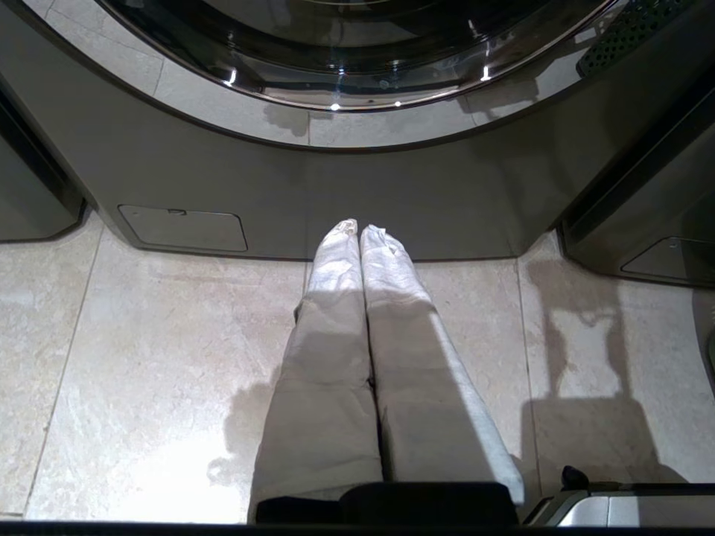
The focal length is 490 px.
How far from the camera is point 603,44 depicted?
40.8 centimetres

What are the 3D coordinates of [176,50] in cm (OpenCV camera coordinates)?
(-14.3, -17.2, 38.5)

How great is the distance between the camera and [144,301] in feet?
2.412

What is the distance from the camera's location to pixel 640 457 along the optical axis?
703 mm

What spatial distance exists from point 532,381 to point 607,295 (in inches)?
7.59

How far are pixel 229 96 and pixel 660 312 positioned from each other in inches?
28.15

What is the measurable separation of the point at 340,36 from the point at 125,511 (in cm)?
62.0

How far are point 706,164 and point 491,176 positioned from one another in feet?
0.716

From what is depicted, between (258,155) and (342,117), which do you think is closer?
(342,117)

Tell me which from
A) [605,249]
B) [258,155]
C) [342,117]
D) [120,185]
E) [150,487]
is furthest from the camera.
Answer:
[605,249]

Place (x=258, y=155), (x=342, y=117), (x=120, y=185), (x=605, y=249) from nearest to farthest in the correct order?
1. (x=342, y=117)
2. (x=258, y=155)
3. (x=120, y=185)
4. (x=605, y=249)

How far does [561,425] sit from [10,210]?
82.0 centimetres

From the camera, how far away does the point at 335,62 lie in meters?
0.422

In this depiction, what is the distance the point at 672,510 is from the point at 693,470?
32.9 cm

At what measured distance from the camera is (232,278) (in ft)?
2.503

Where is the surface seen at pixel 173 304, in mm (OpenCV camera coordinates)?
(-280, 56, 738)

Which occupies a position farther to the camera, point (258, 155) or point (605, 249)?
point (605, 249)

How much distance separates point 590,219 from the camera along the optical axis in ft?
2.399

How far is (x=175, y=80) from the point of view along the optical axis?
0.412 m

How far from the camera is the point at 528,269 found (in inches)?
31.99

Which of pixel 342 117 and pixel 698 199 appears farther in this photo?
pixel 698 199

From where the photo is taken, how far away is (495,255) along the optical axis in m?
0.783

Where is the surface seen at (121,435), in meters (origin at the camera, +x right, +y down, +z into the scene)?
(-0.326, 0.230, 0.658)
